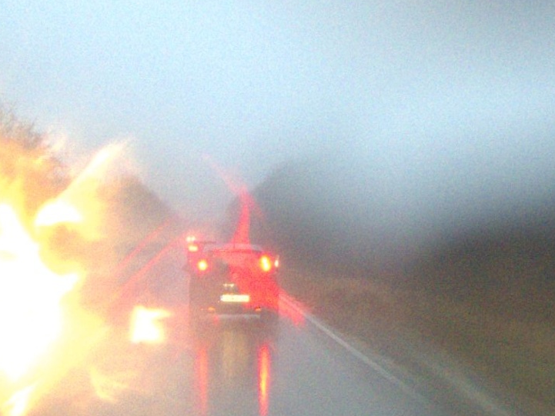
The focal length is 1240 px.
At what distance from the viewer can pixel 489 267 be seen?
30953 mm

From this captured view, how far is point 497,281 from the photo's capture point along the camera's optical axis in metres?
30.8

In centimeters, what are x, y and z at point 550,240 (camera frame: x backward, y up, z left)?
(-2435, -61, -531)

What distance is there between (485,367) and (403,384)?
5.23ft

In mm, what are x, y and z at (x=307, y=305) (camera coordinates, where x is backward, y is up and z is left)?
(-22077, -1661, -524)

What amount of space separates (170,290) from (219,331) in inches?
44.3

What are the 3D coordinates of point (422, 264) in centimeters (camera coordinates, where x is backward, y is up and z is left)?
(-4036, -176, -467)

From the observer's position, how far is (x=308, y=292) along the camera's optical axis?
22173 millimetres

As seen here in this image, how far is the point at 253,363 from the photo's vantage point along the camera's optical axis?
21806 millimetres

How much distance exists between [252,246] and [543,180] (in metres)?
7.25

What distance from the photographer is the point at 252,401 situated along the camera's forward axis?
21884mm

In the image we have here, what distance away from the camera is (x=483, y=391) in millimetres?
12859

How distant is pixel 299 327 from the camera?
21903 mm

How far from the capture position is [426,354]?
16.4 metres

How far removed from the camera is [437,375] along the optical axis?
14047mm

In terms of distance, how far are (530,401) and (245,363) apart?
10937 mm

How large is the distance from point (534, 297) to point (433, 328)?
731cm
